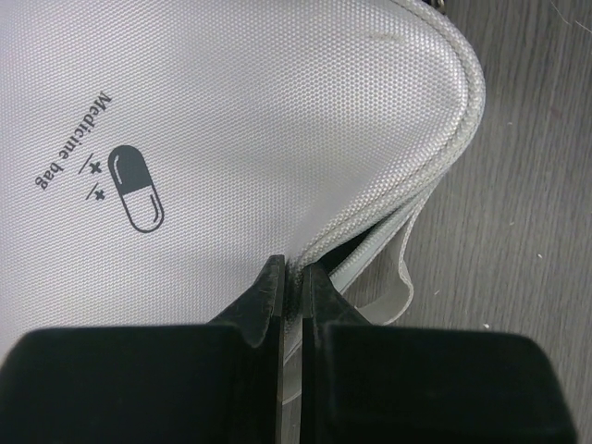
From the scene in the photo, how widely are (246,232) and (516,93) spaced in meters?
0.17

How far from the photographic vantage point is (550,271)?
0.20 metres

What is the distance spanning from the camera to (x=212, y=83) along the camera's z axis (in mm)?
147

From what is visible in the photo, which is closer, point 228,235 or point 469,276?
point 228,235

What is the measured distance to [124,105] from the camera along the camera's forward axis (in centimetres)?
15.8

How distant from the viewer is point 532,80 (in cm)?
19.8

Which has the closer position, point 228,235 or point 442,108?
point 442,108

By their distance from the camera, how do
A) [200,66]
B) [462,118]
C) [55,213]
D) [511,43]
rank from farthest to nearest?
[511,43] → [55,213] → [200,66] → [462,118]

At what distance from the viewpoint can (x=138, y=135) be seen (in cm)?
15.9

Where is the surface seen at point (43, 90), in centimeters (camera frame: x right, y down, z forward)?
(-11.6, -6.2, 16.5)

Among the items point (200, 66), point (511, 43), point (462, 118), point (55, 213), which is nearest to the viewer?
point (462, 118)

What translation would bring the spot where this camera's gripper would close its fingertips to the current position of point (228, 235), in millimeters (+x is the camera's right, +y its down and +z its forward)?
(-27, -12, 7)

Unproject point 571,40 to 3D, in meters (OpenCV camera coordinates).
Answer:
(0.148, -0.099, 0.193)

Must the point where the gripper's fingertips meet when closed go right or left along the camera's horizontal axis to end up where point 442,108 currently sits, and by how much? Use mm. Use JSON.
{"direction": "right", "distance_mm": 52}

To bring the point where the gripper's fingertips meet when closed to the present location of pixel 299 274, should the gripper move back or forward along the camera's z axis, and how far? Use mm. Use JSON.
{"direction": "back", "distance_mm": 21}

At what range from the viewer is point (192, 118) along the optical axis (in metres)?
0.15

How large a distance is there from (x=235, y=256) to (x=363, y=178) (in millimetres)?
66

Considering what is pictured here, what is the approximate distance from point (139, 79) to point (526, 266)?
0.22 metres

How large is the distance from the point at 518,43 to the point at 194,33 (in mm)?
175

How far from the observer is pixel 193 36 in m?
0.15

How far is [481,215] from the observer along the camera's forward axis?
0.681 ft

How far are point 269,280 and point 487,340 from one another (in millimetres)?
83

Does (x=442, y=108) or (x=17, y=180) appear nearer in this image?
(x=442, y=108)

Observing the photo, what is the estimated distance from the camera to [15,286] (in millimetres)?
186

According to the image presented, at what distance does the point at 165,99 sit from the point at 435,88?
0.11m

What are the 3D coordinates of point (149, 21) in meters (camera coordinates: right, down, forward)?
(-0.061, -0.084, 0.149)

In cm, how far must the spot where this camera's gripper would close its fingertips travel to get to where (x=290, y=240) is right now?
1.0
